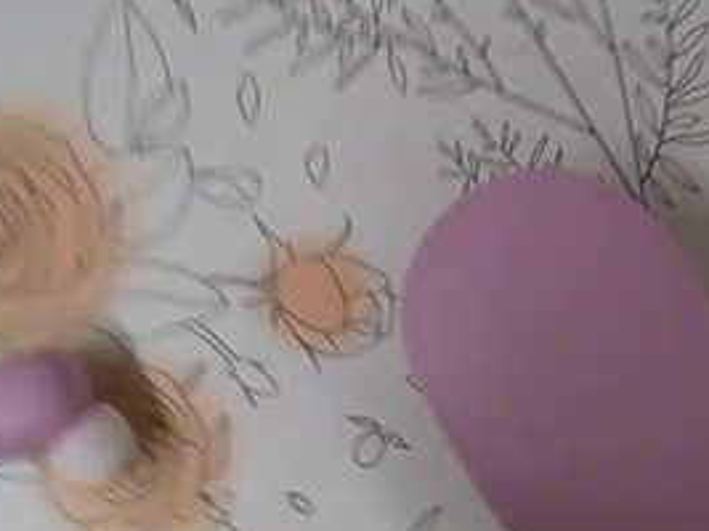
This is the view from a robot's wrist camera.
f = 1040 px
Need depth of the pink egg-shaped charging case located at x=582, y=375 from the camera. Approximately 0.137 meters.
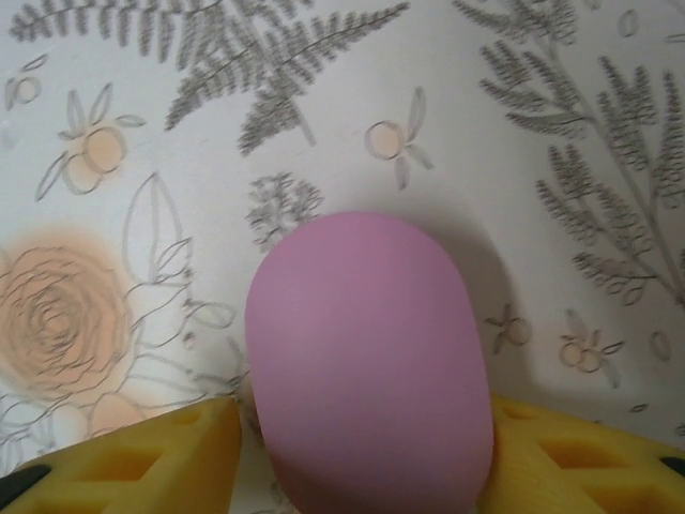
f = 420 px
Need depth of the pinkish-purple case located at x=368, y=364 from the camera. Approximately 0.072 meters.
